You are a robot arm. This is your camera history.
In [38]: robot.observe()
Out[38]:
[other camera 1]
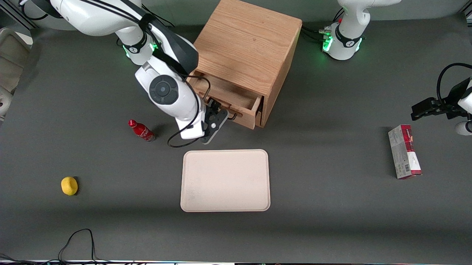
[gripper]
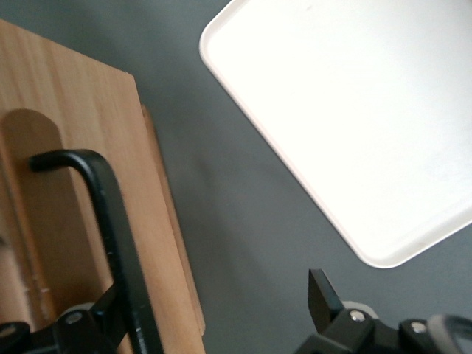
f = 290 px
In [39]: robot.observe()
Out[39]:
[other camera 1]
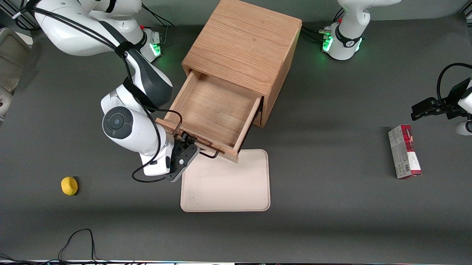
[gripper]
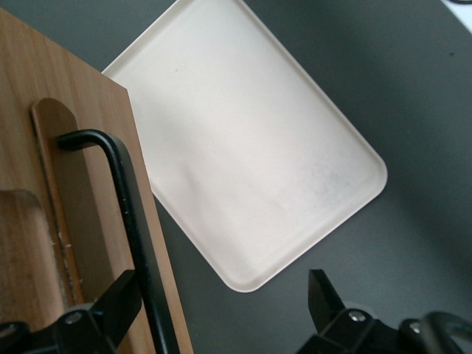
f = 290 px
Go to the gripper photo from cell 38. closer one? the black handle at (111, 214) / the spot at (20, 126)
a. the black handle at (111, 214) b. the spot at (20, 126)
a
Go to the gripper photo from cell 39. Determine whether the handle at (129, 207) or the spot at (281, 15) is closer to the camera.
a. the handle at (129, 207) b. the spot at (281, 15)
a
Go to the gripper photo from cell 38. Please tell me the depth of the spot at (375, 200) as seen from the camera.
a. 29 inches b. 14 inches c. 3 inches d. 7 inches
b
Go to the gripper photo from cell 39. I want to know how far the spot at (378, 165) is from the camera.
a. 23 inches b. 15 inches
b
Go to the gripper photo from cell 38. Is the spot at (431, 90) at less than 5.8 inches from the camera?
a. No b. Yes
a
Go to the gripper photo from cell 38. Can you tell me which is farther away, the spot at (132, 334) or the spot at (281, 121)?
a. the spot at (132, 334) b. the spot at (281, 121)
b
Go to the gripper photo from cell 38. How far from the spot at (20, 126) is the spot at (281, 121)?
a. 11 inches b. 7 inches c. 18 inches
a
